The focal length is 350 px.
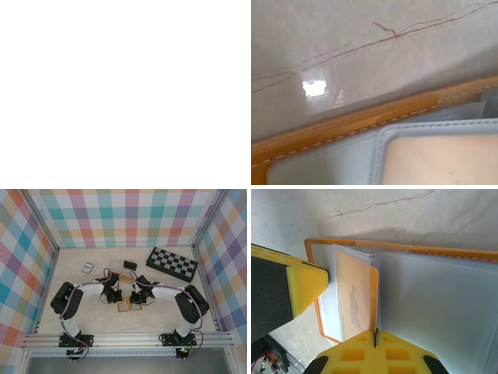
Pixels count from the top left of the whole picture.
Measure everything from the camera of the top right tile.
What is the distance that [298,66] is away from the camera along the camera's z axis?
0.230 ft

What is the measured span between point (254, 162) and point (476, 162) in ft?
0.198

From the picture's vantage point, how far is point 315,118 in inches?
3.10

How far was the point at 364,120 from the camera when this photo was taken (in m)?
0.084

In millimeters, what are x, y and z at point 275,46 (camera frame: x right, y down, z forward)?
(-19, -9, 65)

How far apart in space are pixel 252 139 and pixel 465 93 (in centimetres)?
5.9

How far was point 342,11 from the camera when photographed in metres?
0.070

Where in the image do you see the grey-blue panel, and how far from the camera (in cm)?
(321,180), 8.4 cm

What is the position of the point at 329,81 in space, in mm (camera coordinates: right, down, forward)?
(-10, -2, 76)

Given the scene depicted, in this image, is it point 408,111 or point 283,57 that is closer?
point 283,57

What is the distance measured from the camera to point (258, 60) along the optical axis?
64mm

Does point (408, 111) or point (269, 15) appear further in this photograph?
point (408, 111)

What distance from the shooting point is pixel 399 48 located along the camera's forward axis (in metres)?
0.083

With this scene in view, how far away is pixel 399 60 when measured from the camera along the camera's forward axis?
0.085 m

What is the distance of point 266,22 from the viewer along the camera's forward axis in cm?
6.2

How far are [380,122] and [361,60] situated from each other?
0.057 feet

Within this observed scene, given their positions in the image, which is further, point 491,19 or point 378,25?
point 491,19
